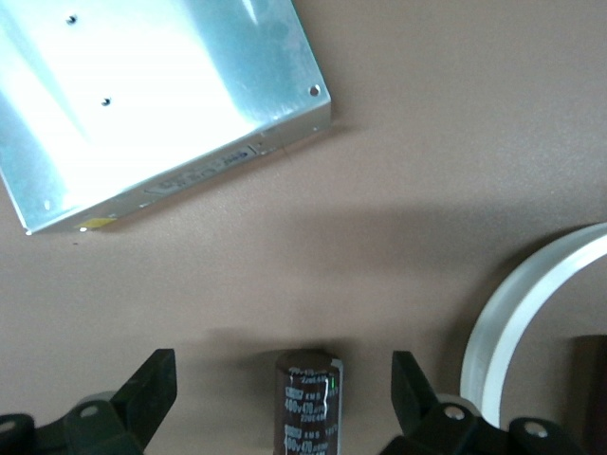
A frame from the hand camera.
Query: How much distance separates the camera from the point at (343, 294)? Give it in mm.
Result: Depth: 176 millimeters.
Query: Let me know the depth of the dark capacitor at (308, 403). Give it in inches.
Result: The dark capacitor at (308, 403) sits about 5.8 inches away.
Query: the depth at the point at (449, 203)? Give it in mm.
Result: 172 millimeters, roughly.
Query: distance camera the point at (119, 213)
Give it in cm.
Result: The depth is 17.0 centimeters.
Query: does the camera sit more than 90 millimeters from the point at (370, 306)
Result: yes
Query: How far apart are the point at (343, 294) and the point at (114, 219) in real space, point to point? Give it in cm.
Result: 11.6 centimeters or so.
